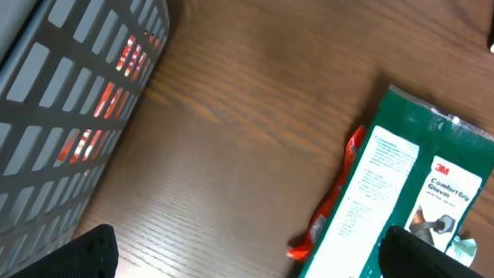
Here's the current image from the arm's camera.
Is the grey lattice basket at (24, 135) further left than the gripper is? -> Yes
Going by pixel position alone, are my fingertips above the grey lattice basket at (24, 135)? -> No
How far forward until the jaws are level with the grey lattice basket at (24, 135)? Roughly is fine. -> About 6 centimetres
